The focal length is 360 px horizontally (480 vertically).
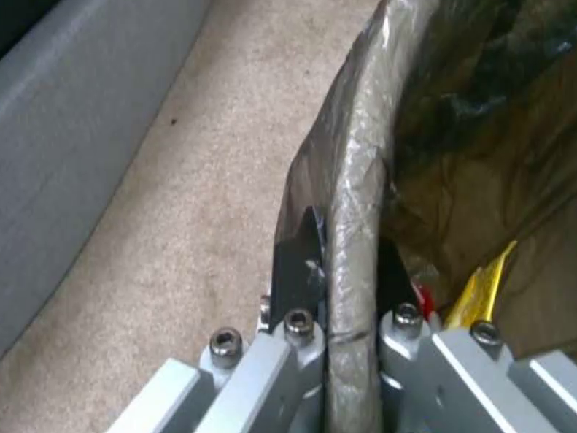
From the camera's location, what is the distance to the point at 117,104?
49.9 centimetres

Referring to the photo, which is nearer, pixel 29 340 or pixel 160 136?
pixel 29 340

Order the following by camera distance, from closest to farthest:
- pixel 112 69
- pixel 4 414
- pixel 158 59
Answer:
1. pixel 4 414
2. pixel 112 69
3. pixel 158 59

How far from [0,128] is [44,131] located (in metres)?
0.048

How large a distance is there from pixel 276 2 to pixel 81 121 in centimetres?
46.2

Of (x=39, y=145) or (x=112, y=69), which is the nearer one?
(x=39, y=145)

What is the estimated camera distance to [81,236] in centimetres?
46.6

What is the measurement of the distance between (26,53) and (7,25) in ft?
0.077

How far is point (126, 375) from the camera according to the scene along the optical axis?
0.372 m

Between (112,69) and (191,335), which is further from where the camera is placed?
(112,69)

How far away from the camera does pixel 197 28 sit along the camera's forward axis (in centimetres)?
69.9

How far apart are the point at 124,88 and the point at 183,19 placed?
0.192 metres

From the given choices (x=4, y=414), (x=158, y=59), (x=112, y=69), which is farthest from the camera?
(x=158, y=59)

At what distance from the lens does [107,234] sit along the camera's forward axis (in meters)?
0.483

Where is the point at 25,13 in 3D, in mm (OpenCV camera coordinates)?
(-282, -163, 380)

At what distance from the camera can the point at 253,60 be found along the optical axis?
0.658 m

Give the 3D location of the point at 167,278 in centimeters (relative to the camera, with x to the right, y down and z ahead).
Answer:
(-14.8, 5.7, 43.4)

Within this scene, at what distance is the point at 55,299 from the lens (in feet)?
1.414

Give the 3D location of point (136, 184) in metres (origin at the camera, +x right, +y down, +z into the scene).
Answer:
(-0.225, -0.035, 0.526)

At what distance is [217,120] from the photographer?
1.911 ft

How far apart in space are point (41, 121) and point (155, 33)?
23.1 cm

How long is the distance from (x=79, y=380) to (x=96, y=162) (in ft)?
0.702

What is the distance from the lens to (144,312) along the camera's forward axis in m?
0.411
